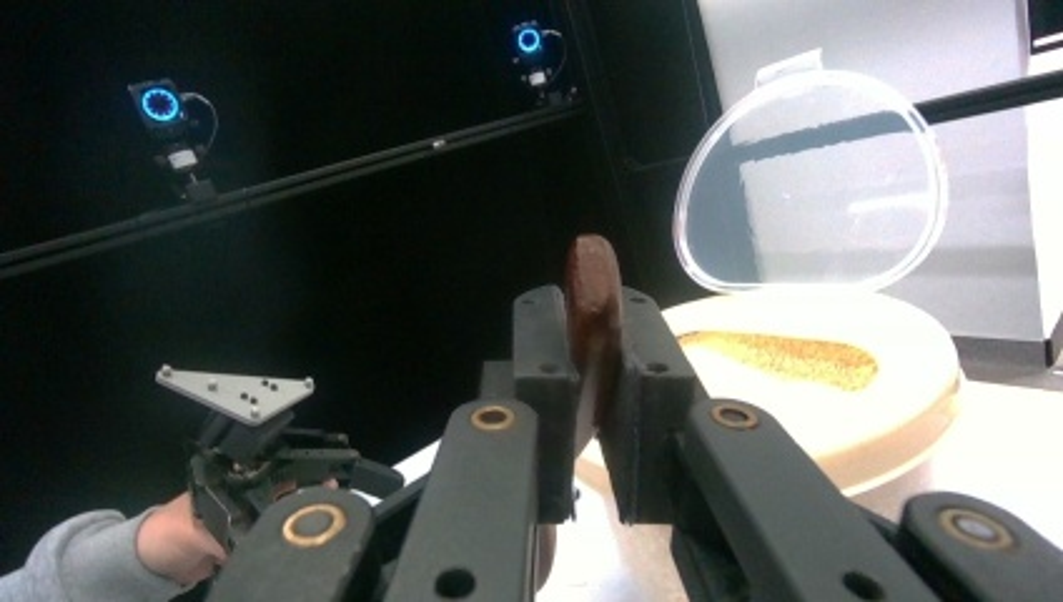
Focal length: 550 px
width check, the lid vs 8.5 centimeters: is it wider yes
